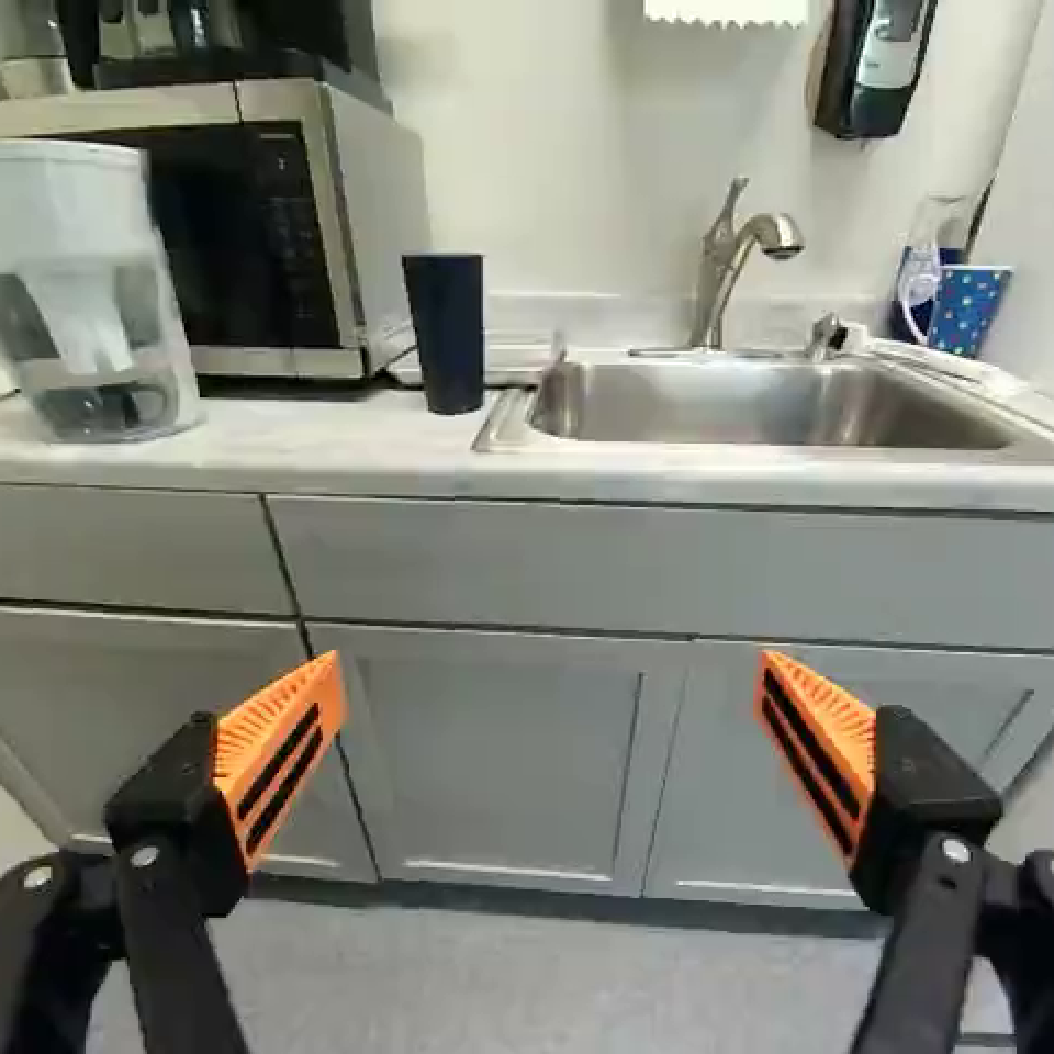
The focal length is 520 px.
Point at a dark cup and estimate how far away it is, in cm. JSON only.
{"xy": [444, 279], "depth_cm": 55.9}
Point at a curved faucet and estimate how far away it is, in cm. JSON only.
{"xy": [727, 247], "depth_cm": 80.8}
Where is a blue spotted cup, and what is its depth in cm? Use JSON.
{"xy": [971, 290], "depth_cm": 76.6}
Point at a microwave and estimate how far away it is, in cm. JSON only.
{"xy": [288, 192], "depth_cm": 56.2}
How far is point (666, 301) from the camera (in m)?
0.945
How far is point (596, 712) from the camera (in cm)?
61.8
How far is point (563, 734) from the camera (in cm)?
63.9
